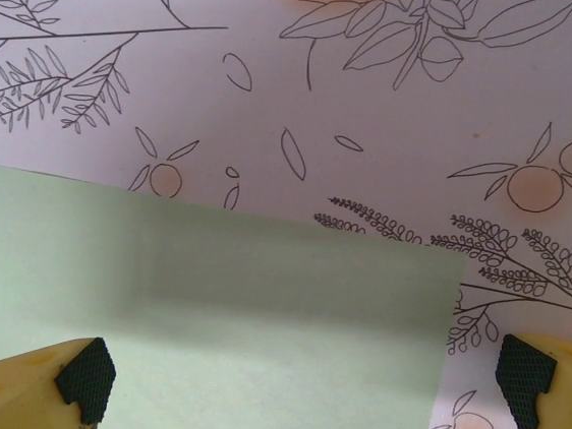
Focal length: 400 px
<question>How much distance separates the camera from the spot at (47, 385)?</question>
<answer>7.4 cm</answer>
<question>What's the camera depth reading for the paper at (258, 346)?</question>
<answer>10.6 cm</answer>
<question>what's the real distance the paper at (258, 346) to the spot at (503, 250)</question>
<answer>6.5 cm</answer>
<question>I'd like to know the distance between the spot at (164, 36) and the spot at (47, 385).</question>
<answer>8.2 cm</answer>
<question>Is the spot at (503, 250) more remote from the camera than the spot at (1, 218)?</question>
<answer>Nope</answer>
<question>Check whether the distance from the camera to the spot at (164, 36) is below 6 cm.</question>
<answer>Nope</answer>
